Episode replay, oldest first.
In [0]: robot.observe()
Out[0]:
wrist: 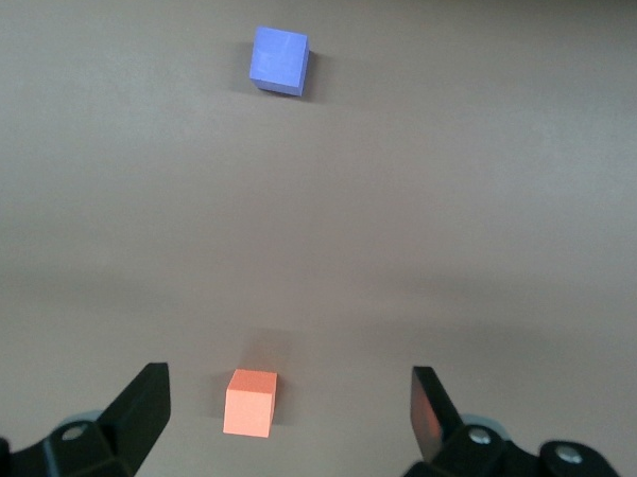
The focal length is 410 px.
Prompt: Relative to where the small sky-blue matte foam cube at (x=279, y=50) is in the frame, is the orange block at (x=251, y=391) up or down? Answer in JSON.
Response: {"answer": "down"}

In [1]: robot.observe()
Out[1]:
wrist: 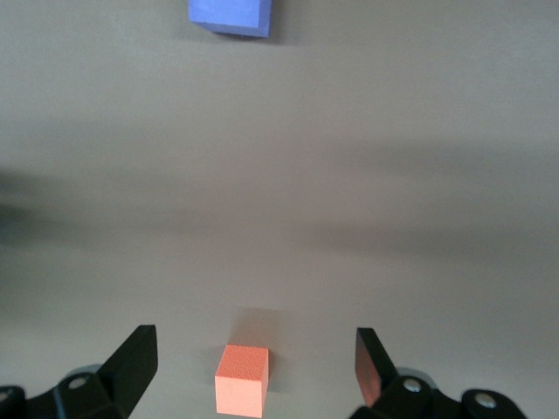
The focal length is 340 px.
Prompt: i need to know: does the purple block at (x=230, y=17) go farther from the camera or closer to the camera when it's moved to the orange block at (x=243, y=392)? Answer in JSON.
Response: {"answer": "farther"}

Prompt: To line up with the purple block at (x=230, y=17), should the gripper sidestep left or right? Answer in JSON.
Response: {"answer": "left"}

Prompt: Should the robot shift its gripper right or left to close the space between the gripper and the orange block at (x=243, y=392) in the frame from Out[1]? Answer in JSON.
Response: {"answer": "left"}

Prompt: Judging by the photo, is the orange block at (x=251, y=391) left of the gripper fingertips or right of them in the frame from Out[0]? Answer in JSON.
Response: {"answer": "left"}

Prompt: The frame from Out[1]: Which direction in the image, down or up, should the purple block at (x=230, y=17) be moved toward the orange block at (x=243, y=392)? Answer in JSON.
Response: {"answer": "down"}

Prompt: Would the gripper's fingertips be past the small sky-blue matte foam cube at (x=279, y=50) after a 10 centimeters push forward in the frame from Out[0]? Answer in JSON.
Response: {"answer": false}

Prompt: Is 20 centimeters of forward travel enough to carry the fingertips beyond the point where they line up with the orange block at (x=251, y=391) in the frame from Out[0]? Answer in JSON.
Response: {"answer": false}

